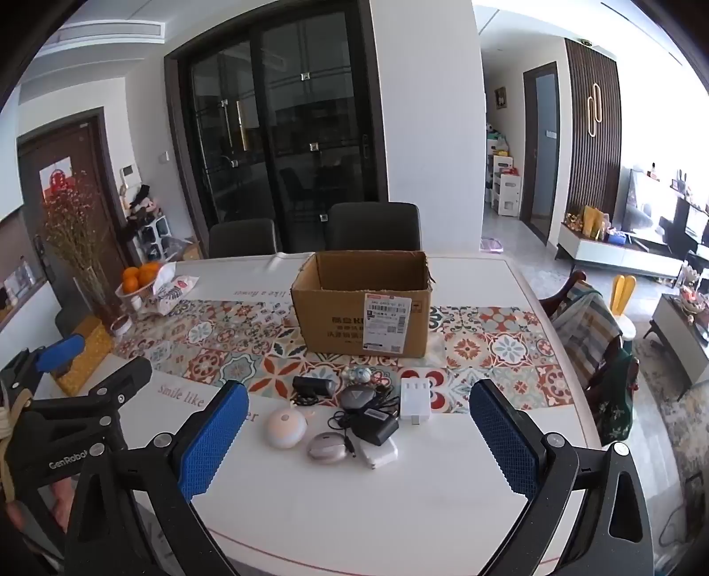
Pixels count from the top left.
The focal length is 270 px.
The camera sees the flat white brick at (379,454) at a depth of 0.33 m.
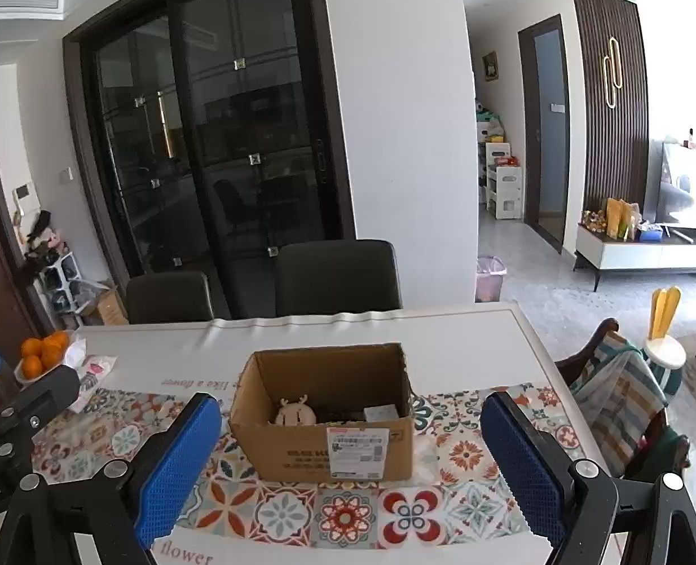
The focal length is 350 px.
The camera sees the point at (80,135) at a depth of 1.48 m.
